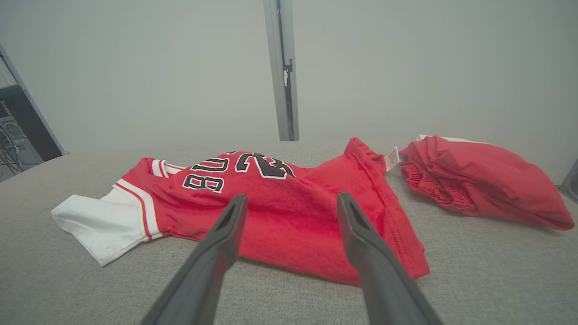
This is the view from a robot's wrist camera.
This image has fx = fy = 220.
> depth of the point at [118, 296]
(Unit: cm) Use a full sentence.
Seen from the camera, the point at [118, 296] lies at a depth of 20.0 centimetres.
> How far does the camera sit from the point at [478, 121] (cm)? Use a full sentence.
The camera is separated from the point at [478, 121] by 65.5 centimetres.
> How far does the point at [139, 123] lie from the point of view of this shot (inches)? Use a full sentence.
Measured from the camera, the point at [139, 123] is 32.7 inches away.
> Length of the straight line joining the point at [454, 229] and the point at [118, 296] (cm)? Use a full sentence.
A straight line from the point at [454, 229] to the point at [118, 296] would be 33.2 centimetres long.
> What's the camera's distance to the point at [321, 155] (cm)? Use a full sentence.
Looking through the camera, the point at [321, 155] is about 39.7 centimetres away.
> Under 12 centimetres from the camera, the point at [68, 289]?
nope
